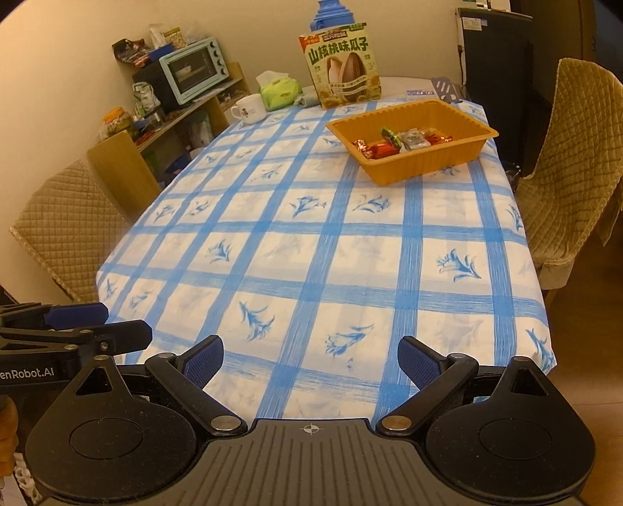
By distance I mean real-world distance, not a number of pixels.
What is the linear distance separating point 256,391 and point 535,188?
1.132 metres

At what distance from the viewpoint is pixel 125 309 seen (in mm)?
438

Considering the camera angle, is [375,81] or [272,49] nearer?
[375,81]

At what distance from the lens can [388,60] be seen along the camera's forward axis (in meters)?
1.148

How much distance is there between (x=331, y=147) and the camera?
0.609 meters

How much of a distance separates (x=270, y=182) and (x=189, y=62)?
50.17 inches

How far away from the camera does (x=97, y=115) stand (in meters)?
1.026

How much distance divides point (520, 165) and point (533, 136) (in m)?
0.159

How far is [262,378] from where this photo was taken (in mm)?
307

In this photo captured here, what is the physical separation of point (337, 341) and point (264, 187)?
0.367m

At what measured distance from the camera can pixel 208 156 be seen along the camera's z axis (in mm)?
766

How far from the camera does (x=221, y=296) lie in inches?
15.78

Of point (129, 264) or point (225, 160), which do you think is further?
point (225, 160)

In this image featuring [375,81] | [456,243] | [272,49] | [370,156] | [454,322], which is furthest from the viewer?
[272,49]

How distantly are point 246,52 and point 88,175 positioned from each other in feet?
3.661

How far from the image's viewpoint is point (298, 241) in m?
0.434

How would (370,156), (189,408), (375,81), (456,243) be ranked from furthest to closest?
(375,81) > (370,156) > (456,243) > (189,408)

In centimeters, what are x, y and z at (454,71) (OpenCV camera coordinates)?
(70.2, -97.3, 105.8)

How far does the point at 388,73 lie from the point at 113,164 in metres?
1.414

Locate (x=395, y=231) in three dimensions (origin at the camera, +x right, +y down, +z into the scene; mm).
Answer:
(119, -54, 400)

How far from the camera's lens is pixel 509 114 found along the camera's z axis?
85.9 cm

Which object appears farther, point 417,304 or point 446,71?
point 446,71

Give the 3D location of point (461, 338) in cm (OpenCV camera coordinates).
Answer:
(16.2, 7.4, 27.8)
